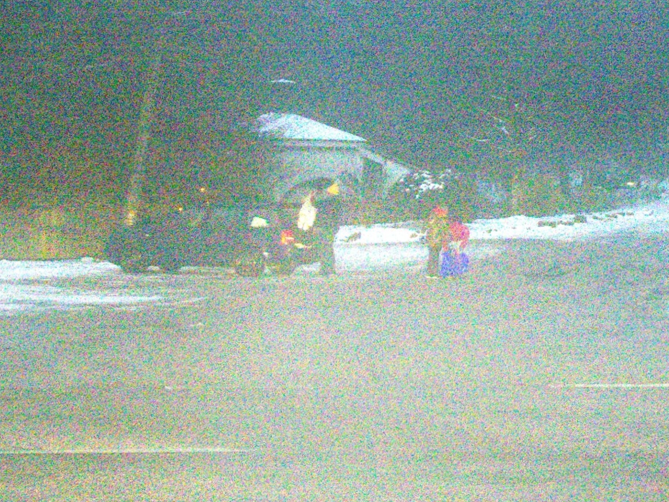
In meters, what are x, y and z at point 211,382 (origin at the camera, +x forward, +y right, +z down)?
(15.44, -0.99, 1.06)

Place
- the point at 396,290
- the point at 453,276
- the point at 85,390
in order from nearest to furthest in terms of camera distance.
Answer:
1. the point at 85,390
2. the point at 396,290
3. the point at 453,276

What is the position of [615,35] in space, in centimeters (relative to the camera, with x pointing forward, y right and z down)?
(6602, 980, -747)

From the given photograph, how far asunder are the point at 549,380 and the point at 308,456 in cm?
509

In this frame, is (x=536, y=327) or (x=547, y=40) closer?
(x=536, y=327)

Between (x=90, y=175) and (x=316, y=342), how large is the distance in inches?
855

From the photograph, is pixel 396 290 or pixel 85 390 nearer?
pixel 85 390

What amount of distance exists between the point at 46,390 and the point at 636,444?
527cm

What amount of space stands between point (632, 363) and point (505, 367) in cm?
138

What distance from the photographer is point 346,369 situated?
1660 cm

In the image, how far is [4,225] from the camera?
44034 mm

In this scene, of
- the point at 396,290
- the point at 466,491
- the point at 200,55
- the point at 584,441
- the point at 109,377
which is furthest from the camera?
the point at 200,55

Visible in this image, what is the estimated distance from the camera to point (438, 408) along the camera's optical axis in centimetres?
1327

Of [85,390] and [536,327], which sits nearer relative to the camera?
[85,390]

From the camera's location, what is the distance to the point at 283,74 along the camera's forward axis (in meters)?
45.6

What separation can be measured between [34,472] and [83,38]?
1356 inches

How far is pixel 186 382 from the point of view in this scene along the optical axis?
1516cm

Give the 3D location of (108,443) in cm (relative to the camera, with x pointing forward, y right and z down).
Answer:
(1140, -134, 114)

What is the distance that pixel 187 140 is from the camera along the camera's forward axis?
141ft

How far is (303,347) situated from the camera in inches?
769

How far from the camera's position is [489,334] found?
2167cm

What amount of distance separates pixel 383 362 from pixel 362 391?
2875 millimetres

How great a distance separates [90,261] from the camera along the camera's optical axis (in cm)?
4065
